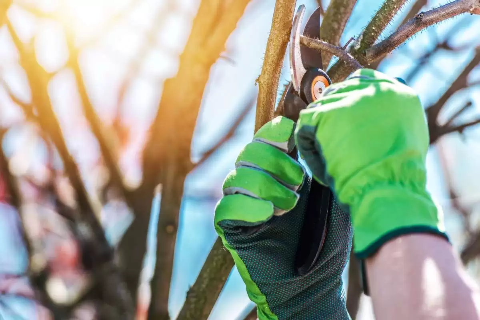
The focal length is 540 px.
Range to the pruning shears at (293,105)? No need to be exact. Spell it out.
Four hundred seventeen millimetres

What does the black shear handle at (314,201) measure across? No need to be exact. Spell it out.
Twenty-one millimetres

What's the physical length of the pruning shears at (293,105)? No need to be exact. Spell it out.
Two hundred four millimetres

